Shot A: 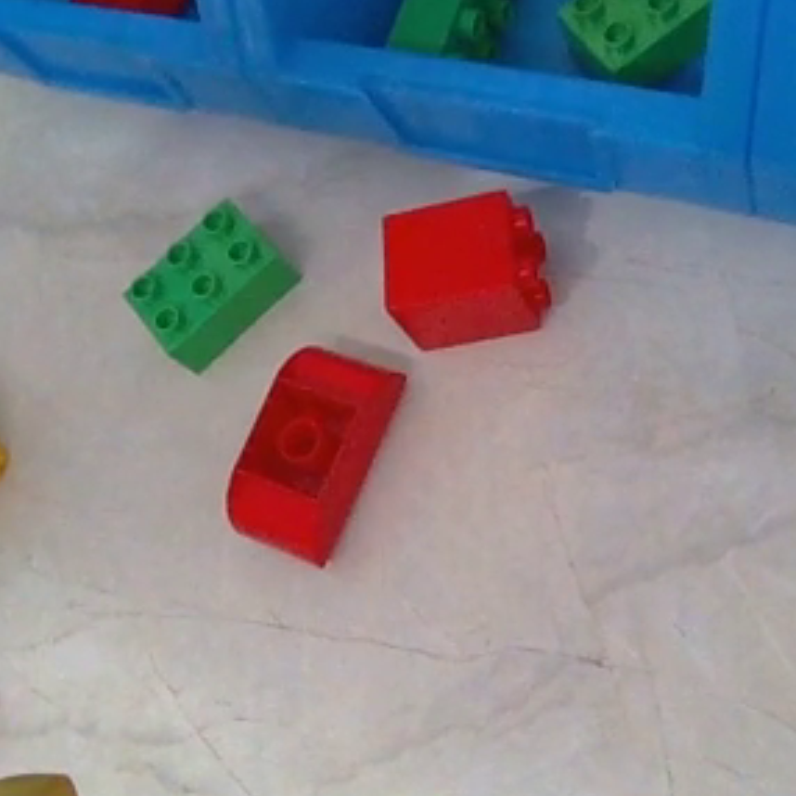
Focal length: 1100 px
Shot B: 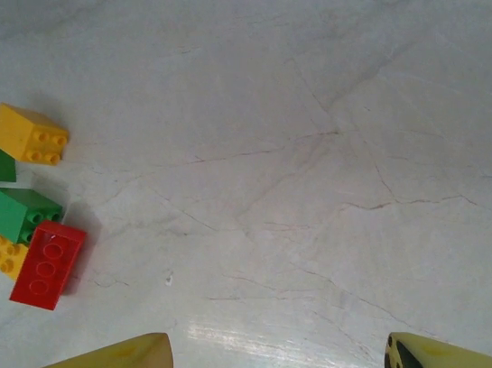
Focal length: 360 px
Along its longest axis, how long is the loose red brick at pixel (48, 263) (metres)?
0.066 metres.
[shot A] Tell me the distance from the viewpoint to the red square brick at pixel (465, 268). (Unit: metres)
0.310 metres.
